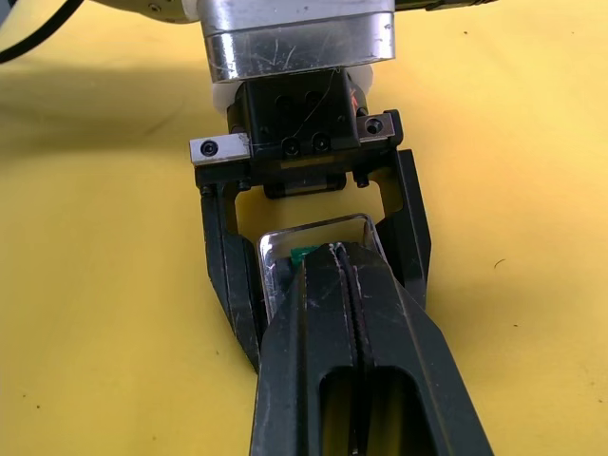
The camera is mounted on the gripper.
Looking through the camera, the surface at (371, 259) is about 7.9 centimeters away.
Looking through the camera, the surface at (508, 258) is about 14.1 centimeters away.
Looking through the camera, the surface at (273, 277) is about 11.6 centimeters away.
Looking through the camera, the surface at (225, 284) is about 11.3 centimeters away.
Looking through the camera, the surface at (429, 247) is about 12.4 centimeters away.
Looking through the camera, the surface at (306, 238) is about 12.4 centimeters away.
